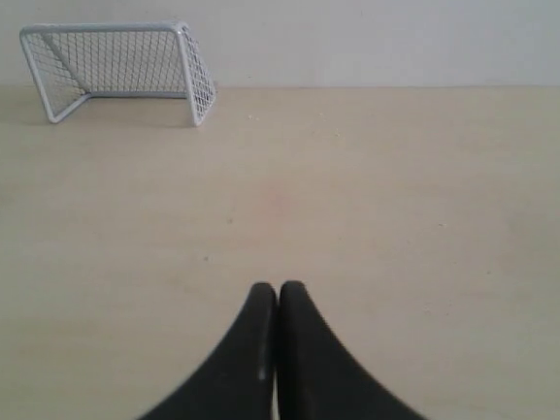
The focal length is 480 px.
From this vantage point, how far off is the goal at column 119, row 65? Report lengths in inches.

25 inches

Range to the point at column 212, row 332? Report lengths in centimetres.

34 centimetres

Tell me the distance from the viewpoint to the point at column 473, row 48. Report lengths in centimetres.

58 centimetres

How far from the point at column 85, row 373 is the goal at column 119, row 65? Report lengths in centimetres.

45 centimetres

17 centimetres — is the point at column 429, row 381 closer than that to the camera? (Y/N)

N

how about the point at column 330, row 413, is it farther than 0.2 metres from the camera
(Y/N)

N

